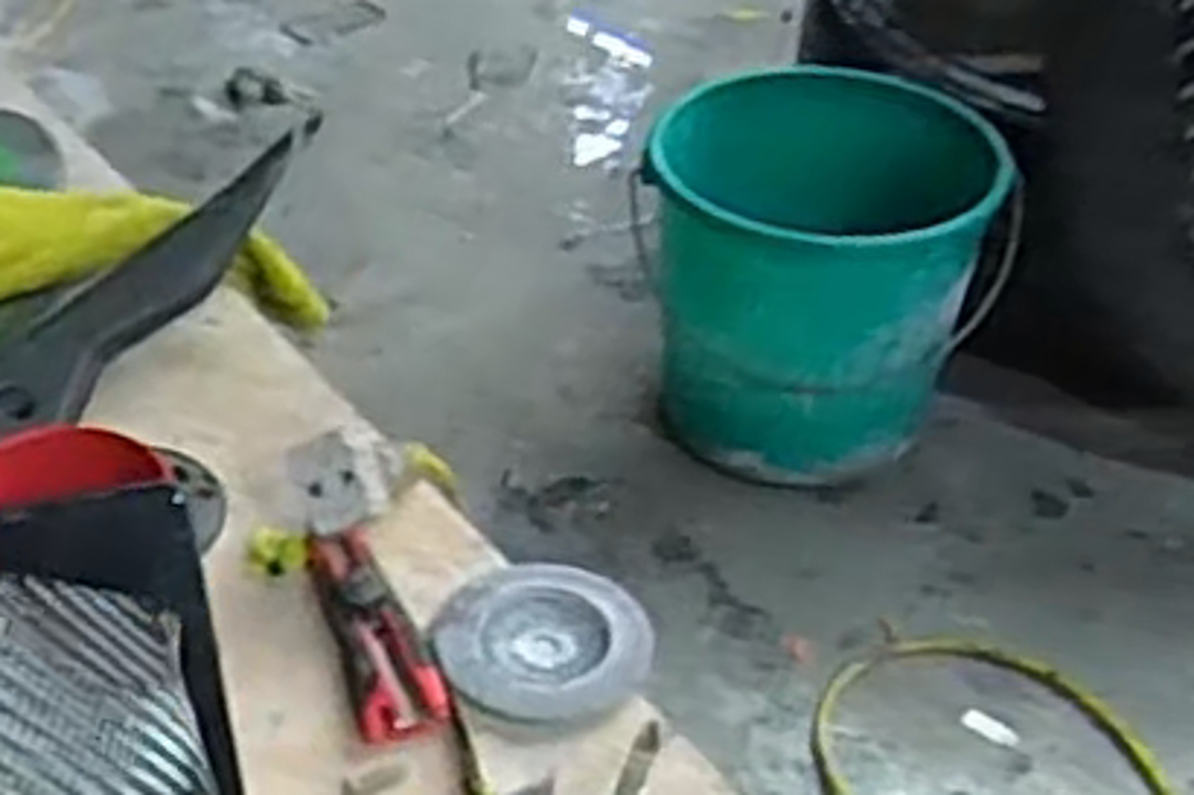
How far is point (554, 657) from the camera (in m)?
0.745
